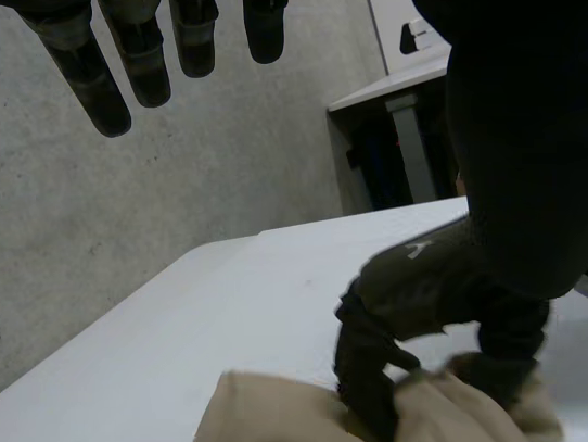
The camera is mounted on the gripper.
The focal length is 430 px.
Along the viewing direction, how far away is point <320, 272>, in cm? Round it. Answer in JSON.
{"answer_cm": 58}
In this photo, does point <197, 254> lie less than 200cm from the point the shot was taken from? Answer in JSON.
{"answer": true}
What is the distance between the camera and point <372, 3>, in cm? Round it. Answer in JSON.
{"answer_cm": 233}
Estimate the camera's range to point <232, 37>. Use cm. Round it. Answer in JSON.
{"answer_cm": 121}
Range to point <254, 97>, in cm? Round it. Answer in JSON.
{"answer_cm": 126}
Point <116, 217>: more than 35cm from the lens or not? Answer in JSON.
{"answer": true}
